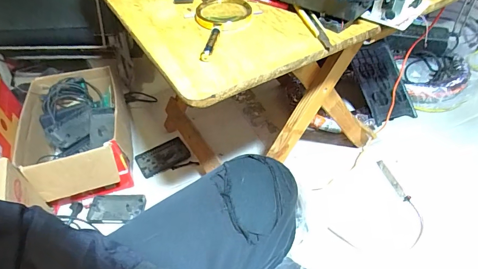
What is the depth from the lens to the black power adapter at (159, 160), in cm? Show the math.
Edge pixels: (139, 168), (186, 146)
Physical size across the view ≈ 16.8 cm
Size in pixels = √((186 - 139)² + (168 - 146)²) = 52 px
Focal length ≈ 330 px
Depth = focal length · physical size / size in pixels = 330 · 16.8 / 52 = 106.6 cm
